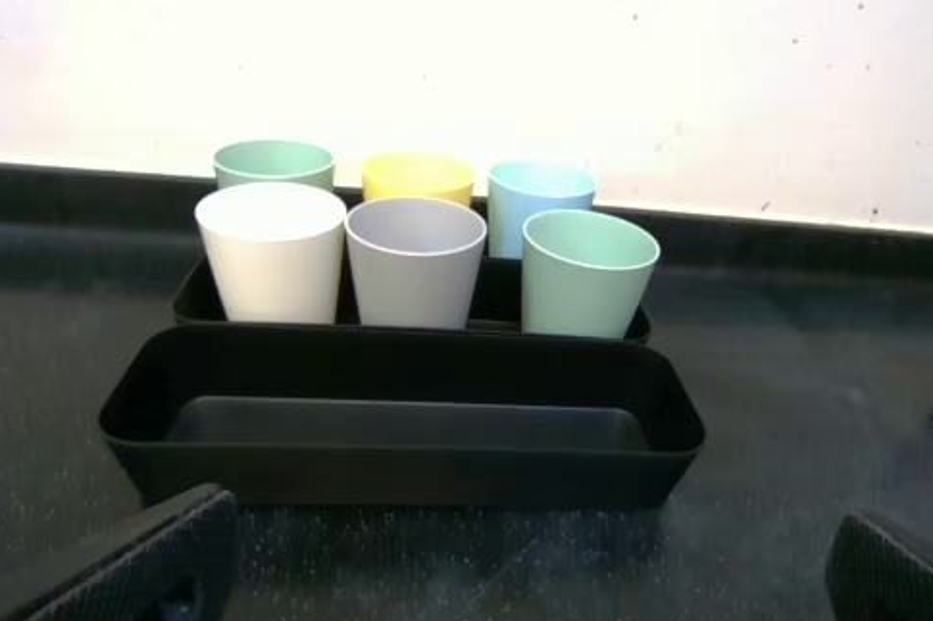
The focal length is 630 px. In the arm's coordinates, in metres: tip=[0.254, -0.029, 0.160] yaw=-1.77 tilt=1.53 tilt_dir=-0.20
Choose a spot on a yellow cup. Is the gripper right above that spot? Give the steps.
Yellow cup: at (397, 173)
Spot straight below the gripper: below the image
Error right in the image ~ -0.088 m
Error up in the image ~ 0.337 m
Image right, in the arm's axes = (cos(yaw), sin(yaw)) = (cos(-1.77), sin(-1.77)) = (-0.198, -0.980)
Image up, in the arm's axes = (-sin(yaw), cos(yaw)) = (0.980, -0.198)
Move = error right * image right + error up * image up = -0.088 * (-0.198, -0.980) + 0.337 * (0.980, -0.198) = (0.348, 0.020) m
Goal = tip + move = (0.254, -0.029) + (0.348, 0.020) = (0.602, -0.009) m
Distance to move = sqrt(0.348**2 + 0.020**2) = 0.349 m
Lined up (within 0.02 m)? 0.349 >= 0.02, so no
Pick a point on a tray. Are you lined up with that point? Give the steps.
Tray: at (299, 414)
Spot straight below the gripper: below the image
Error right in the image ~ -0.106 m
Error up in the image ~ 0.192 m
Image right, in the arm's axes = (cos(yaw), sin(yaw)) = (cos(-1.77), sin(-1.77)) = (-0.198, -0.980)
Image up, in the arm's axes = (-sin(yaw), cos(yaw)) = (0.980, -0.198)
Move = error right * image right + error up * image up = -0.106 * (-0.198, -0.980) + 0.192 * (0.980, -0.198) = (0.209, 0.066) m
Goal = tip + move = (0.254, -0.029) + (0.209, 0.066) = (0.463, 0.037) m
Distance to move = sqrt(0.209**2 + 0.066**2) = 0.219 m
Lined up (within 0.02 m)? 0.219 >= 0.02, so no
